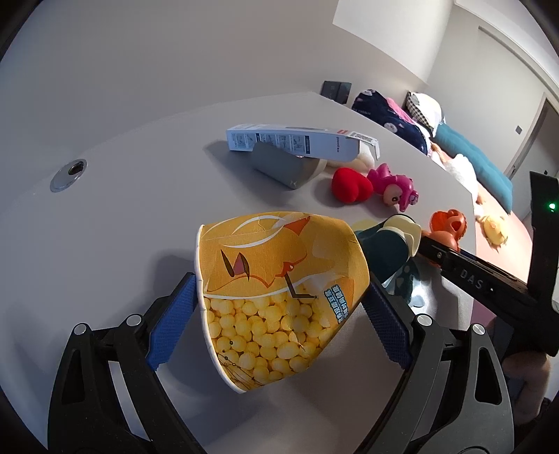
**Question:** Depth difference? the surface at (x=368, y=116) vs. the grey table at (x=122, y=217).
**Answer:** 44.2 cm

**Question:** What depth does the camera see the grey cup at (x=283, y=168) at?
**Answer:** 20.5 cm

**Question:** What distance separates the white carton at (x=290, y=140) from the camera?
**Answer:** 19.5 cm

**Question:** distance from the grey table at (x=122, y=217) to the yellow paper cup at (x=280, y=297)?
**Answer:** 15.6 cm

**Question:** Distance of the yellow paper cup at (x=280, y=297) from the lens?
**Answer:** 9.8 cm

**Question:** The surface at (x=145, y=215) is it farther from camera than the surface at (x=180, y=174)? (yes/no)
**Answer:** no

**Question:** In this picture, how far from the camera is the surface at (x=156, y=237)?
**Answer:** 15.0 cm

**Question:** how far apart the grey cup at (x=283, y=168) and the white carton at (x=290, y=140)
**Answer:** 2.8 cm

